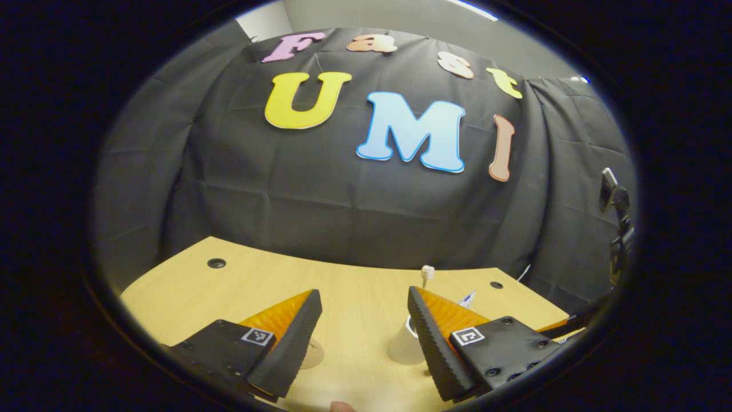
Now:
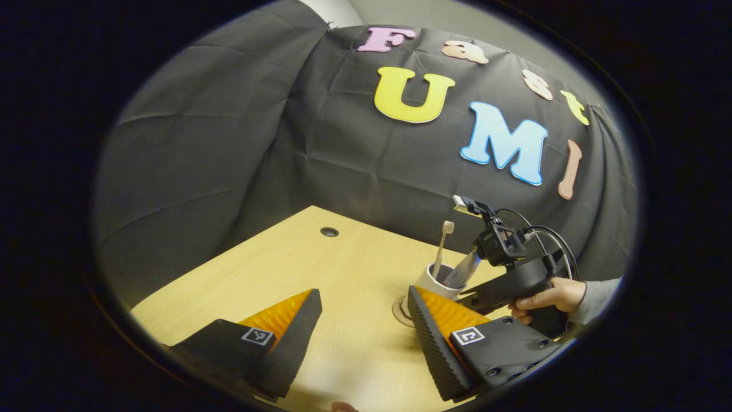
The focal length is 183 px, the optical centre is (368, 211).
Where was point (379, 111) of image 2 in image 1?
[268, 123]
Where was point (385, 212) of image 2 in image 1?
[284, 233]
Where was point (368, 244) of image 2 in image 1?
[256, 273]
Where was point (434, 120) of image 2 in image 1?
[326, 121]
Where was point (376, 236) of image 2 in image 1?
[269, 262]
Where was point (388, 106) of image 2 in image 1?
[277, 115]
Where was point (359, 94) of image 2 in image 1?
[252, 108]
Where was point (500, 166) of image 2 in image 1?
[406, 158]
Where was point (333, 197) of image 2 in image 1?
[231, 225]
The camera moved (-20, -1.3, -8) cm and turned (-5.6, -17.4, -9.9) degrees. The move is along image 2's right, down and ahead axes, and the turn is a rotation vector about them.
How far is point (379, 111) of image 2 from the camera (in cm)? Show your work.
Match in image 1: (268, 123)
Lens distortion: too large to triangulate
Depth ≈ 72.5 cm
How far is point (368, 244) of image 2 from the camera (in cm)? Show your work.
Match in image 1: (256, 273)
Lens distortion: too large to triangulate
Depth ≈ 59.3 cm
